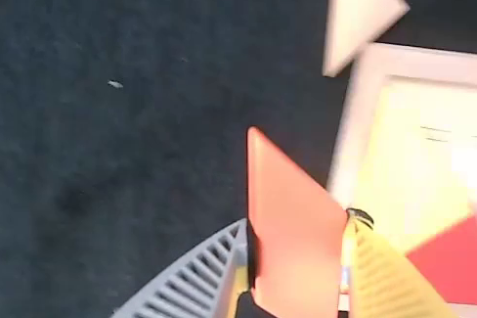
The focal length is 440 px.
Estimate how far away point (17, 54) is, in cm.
16.0
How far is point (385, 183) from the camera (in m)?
0.182
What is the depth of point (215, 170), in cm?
17.9
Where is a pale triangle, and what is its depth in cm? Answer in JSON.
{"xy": [359, 0], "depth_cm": 15.4}
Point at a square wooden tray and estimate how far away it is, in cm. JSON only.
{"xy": [373, 63], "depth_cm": 16.2}
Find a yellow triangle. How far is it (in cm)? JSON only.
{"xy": [424, 211], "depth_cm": 18.6}
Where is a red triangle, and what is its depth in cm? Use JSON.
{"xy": [466, 264], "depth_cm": 19.6}
